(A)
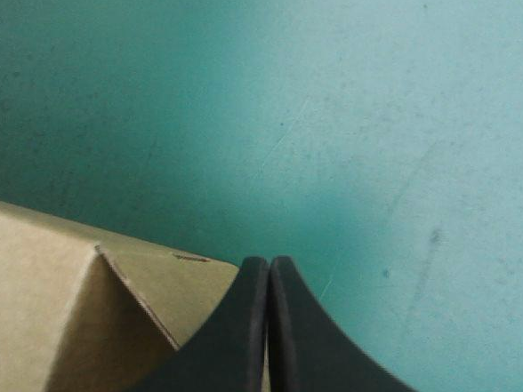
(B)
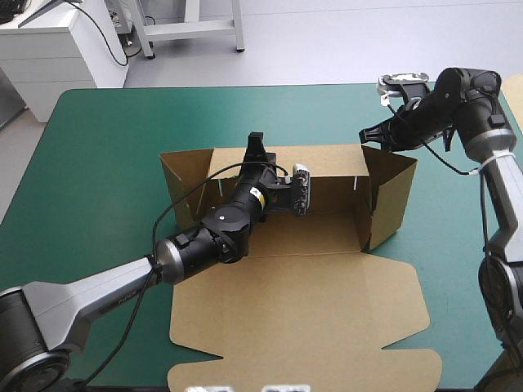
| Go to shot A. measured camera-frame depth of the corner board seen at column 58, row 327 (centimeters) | 11.8 |
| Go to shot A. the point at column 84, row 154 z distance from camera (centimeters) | 31.1 |
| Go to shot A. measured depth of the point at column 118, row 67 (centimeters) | 30.6 |
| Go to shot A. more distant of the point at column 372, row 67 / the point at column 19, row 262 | point at column 372, row 67 |
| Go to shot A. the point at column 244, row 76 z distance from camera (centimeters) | 29.2 |
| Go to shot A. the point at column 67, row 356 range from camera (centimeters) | 12.0 |
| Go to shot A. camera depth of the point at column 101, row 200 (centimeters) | 31.0 |
